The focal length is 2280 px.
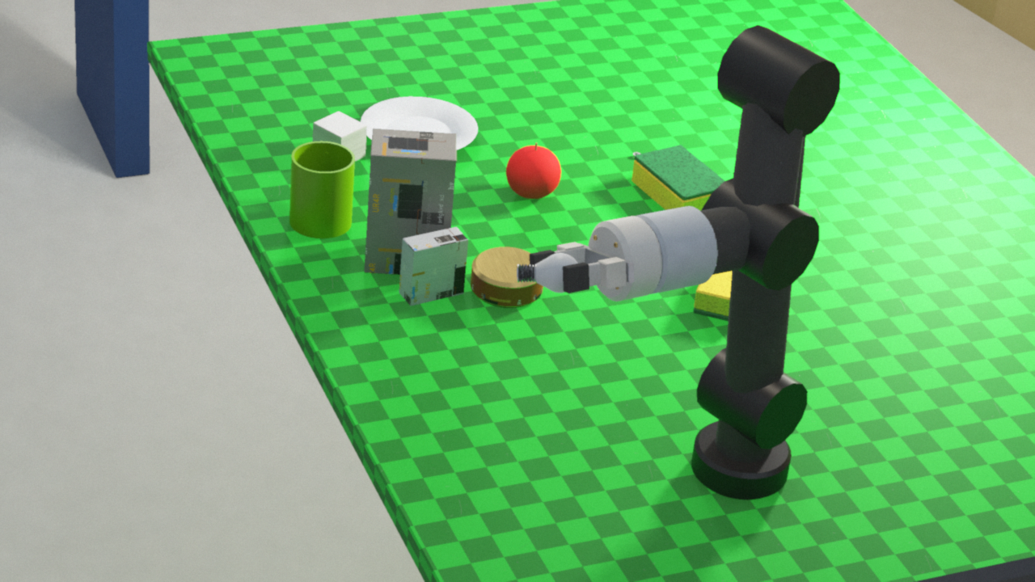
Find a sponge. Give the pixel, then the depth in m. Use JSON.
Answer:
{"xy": [674, 178], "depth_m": 2.844}

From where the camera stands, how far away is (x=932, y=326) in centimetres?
268.1

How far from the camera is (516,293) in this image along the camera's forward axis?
2.62 meters

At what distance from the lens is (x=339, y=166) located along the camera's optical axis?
2.75 m

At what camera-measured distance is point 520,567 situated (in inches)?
88.82

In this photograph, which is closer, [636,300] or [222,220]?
[636,300]

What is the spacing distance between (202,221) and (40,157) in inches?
15.86

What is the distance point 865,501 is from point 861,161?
72.9 cm

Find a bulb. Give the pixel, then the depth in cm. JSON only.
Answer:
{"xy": [546, 272], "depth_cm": 201.0}

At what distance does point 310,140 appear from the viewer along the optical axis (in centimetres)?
292.4

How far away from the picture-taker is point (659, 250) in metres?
2.04

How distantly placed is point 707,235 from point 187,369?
7.033 ft

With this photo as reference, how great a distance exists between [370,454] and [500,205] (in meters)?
0.54

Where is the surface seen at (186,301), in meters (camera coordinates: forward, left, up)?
(4.240, 0.615, -0.019)

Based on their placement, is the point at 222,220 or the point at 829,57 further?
the point at 222,220

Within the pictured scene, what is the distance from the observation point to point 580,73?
3.14 m

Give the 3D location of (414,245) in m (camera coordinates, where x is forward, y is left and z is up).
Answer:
(2.593, 0.117, 0.052)

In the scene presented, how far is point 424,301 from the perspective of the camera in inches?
103.59

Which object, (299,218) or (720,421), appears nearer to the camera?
(720,421)
